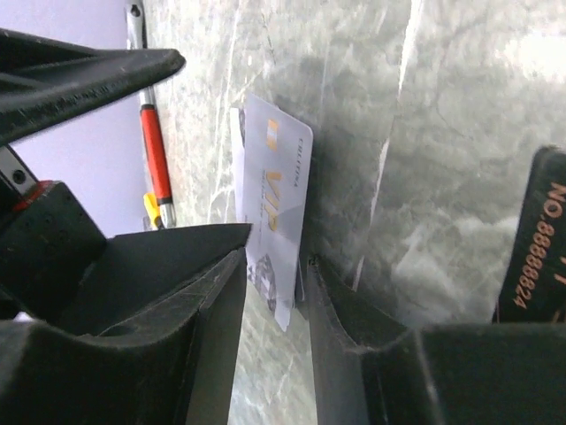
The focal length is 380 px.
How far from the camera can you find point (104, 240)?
7.64 inches

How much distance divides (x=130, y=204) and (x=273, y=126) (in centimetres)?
56.5

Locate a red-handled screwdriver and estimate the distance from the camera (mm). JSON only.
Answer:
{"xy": [156, 150], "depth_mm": 412}

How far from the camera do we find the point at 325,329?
2.91 inches

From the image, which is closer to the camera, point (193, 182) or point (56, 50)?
point (56, 50)

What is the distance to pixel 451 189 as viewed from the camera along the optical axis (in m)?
0.090

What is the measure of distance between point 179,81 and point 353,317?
0.276 meters

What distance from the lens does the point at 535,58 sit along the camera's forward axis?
6.8 centimetres

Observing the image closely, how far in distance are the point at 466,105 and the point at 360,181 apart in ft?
0.142

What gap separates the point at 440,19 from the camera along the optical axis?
8.5cm

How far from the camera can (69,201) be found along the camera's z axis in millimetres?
176

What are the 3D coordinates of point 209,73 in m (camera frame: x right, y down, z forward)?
(-0.046, -0.087, 0.238)

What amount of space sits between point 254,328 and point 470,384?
0.713 ft

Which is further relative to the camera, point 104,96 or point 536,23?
point 104,96

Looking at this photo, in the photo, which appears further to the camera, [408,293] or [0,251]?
[0,251]

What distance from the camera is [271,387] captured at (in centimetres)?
22.5

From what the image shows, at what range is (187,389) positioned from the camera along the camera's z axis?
0.067 metres

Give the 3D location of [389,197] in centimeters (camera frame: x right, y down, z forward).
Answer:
(3.1, -0.4, 11.0)
